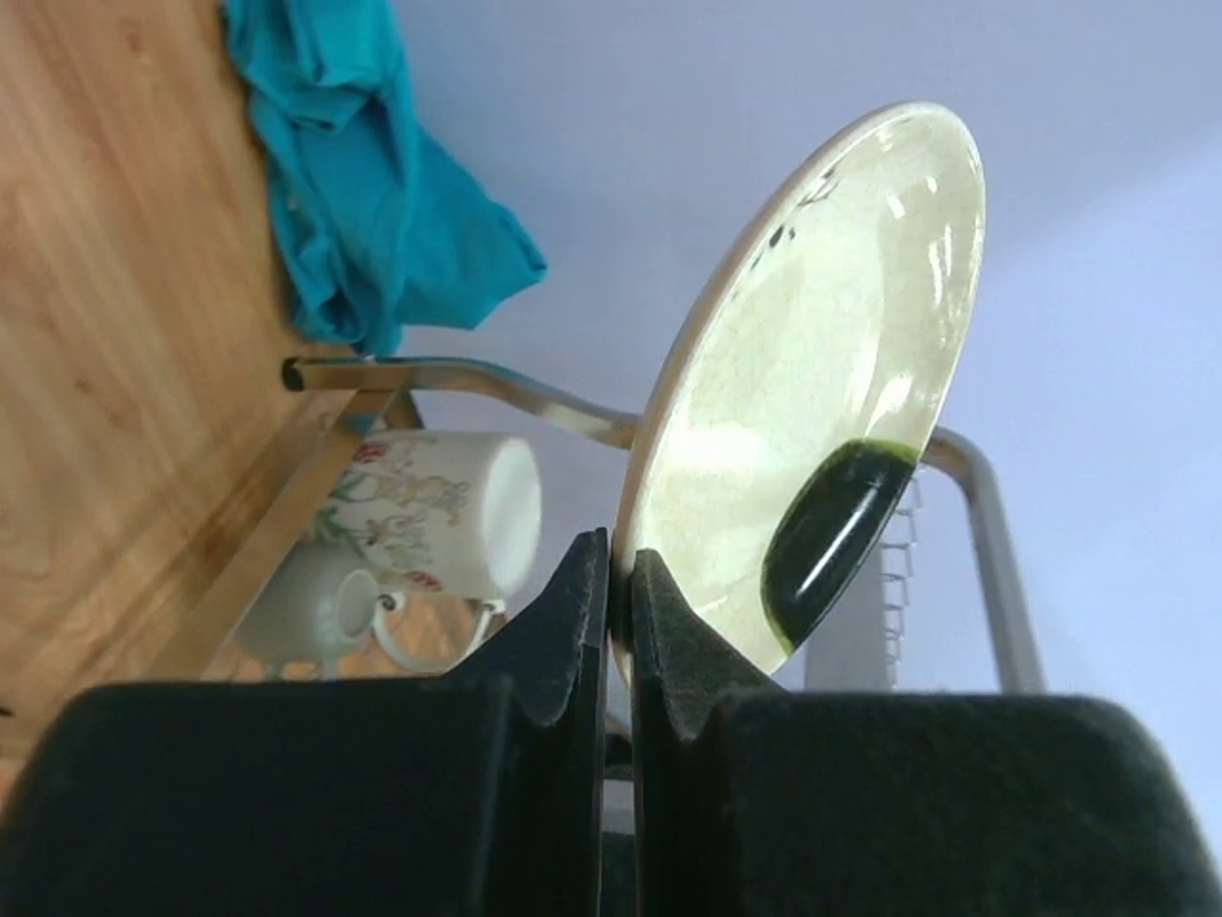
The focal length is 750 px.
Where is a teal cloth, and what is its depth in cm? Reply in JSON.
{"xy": [392, 239], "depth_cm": 46.5}
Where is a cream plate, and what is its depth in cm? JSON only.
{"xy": [821, 342], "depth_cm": 19.2}
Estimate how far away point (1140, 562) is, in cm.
61.2
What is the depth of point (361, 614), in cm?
40.2
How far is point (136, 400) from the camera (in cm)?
38.4
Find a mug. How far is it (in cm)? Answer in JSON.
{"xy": [440, 511], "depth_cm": 41.5}
